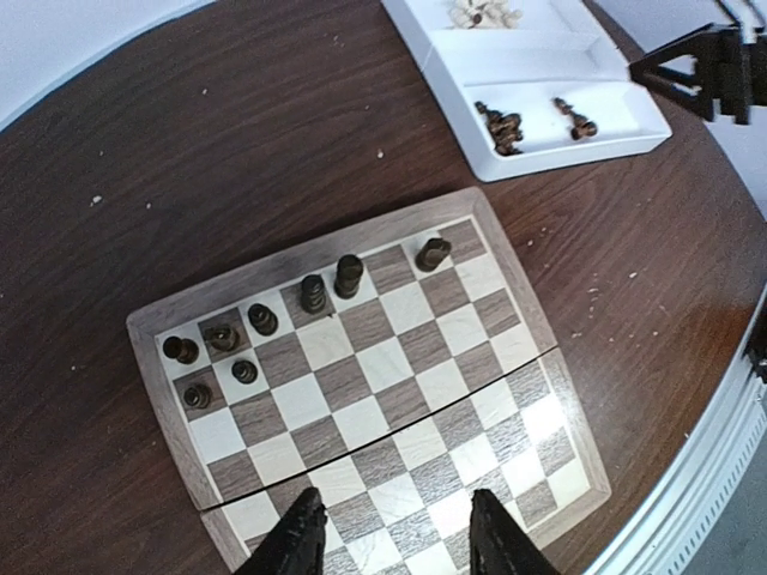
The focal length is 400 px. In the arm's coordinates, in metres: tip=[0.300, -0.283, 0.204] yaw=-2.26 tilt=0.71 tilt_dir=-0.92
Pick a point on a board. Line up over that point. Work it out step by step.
Board: at (444, 359)
Spot straight below the gripper: (351, 446)
Offset right in the picture ≈ 0.063 m
Offset up in the picture ≈ 0.059 m
Picture right, in the arm's axes = (cos(yaw), sin(yaw)) = (cos(-2.26), sin(-2.26)) = (-0.636, -0.772)
Picture up, in the arm's axes = (-sin(yaw), cos(yaw)) = (0.772, -0.636)
Move = offset right · picture right + offset up · picture up = 0.063 · (-0.636, -0.772) + 0.059 · (0.772, -0.636) = (0.005, -0.086) m
Target = tip + move = (0.300, -0.283) + (0.005, -0.086) = (0.305, -0.369) m
Length of the move = √(0.005² + (-0.086)²) = 0.086 m
Lined up already (within 0.02 m)? 0.086 ≥ 0.02, so no
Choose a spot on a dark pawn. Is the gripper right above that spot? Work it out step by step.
Dark pawn: at (182, 350)
Spot straight below the gripper: (351, 446)
Offset right in the picture ≈ -0.106 m
Offset up in the picture ≈ 0.054 m
Picture right, in the arm's axes = (cos(yaw), sin(yaw)) = (cos(-2.26), sin(-2.26)) = (-0.636, -0.772)
Picture up, in the arm's axes = (-sin(yaw), cos(yaw)) = (0.772, -0.636)
Move = offset right · picture right + offset up · picture up = -0.106 · (-0.636, -0.772) + 0.054 · (0.772, -0.636) = (0.109, 0.047) m
Target = tip + move = (0.300, -0.283) + (0.109, 0.047) = (0.409, -0.236) m
Length of the move = √(0.109² + 0.047²) = 0.119 m
Lined up (within 0.02 m)? 0.119 ≥ 0.02, so no
